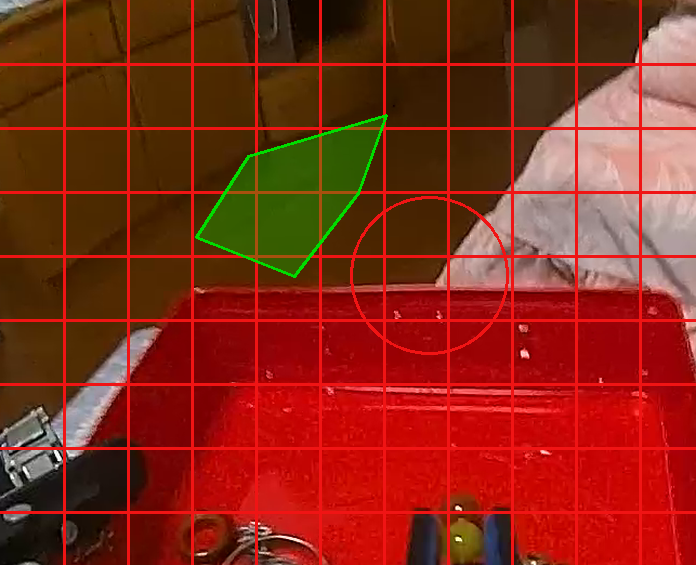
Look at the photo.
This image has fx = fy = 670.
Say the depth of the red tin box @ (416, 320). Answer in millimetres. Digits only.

319

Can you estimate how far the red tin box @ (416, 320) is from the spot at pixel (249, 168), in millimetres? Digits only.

1632

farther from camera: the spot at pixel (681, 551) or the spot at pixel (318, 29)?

spot at pixel (318, 29)

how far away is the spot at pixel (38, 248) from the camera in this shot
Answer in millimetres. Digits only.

1440

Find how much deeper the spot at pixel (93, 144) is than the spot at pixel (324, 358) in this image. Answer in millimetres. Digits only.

1123

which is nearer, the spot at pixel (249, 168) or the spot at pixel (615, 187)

spot at pixel (615, 187)

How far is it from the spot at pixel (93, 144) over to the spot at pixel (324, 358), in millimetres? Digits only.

1323

